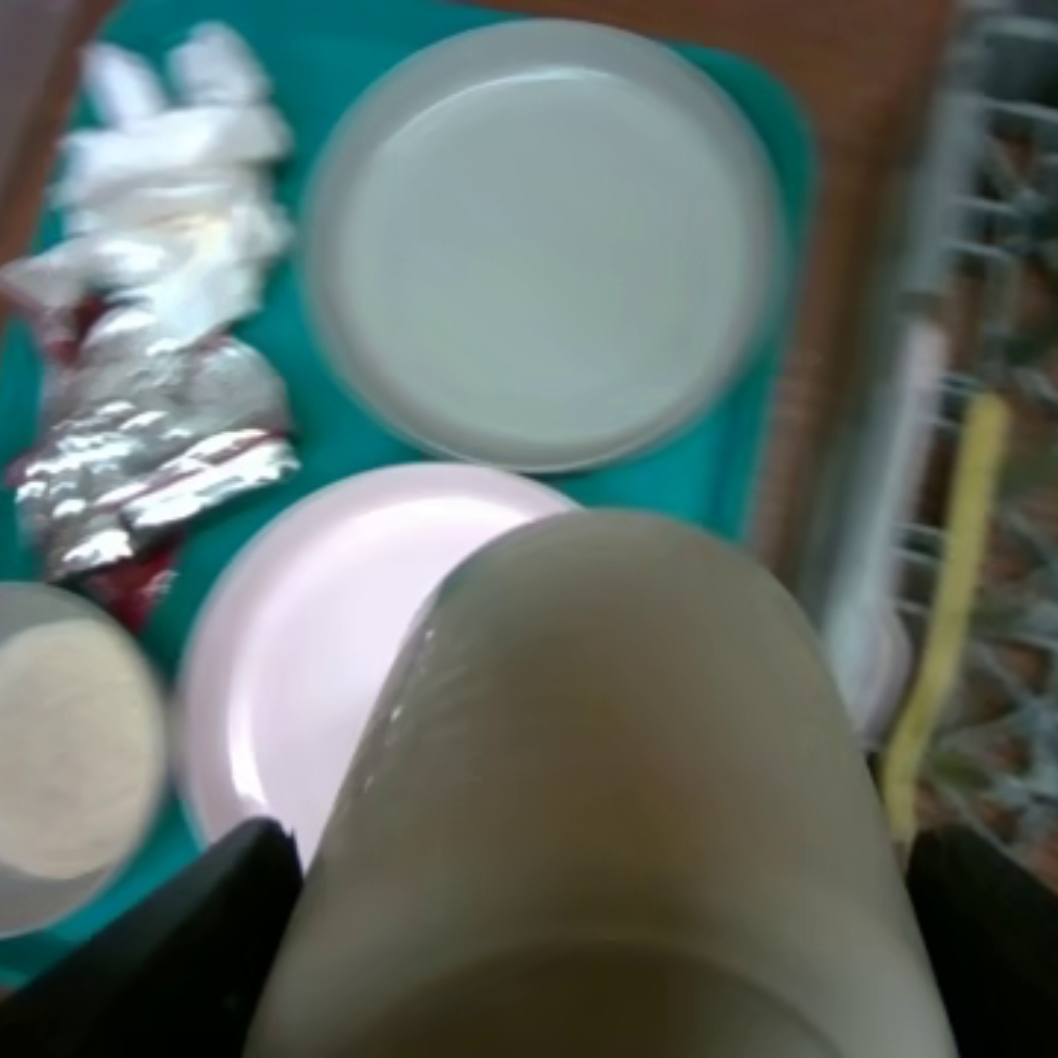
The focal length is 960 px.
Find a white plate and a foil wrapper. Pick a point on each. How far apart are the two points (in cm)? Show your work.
White plate: pixel (324, 589), depth ≈ 36.4 cm
Foil wrapper: pixel (168, 424), depth ≈ 35.7 cm
Offset across the image ≈ 8.4 cm
Depth offset = 36.4 - 35.7 = 0.7 cm
Total distance = √(offset across the image² + depth offset²) = √(8.4² + 0.7²) = 8.4 cm
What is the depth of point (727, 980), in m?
0.062
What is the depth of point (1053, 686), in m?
0.350
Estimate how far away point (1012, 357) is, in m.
0.363
